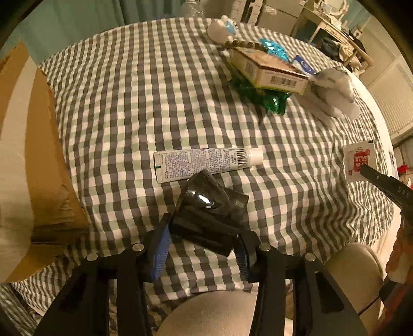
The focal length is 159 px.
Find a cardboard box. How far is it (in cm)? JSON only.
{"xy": [268, 70], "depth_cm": 12.6}
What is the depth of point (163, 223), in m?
0.101
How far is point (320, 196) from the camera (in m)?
0.159
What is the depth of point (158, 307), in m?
0.116
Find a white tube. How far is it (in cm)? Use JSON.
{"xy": [206, 163], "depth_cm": 15.7}
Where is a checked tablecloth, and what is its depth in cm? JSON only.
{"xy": [129, 103], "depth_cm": 16.4}
